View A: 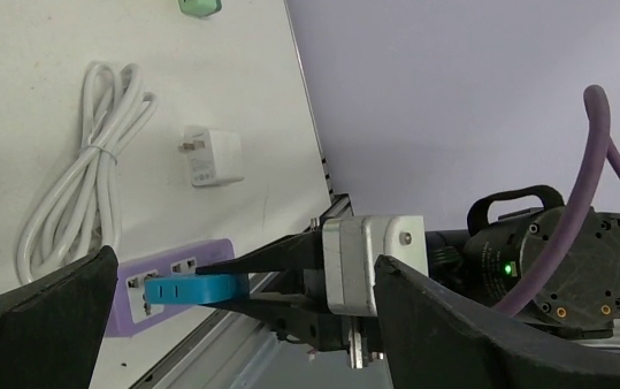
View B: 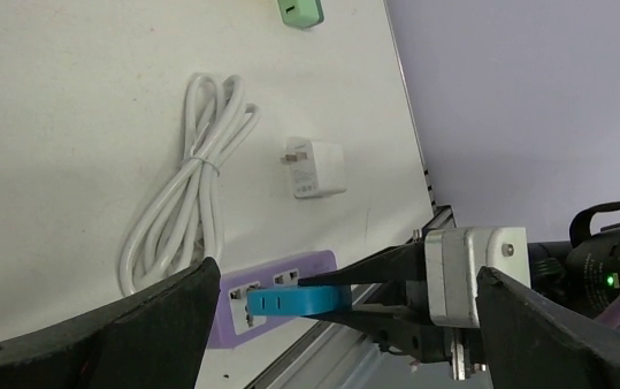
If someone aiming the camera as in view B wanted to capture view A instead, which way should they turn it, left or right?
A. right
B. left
A
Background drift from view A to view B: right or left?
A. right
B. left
A
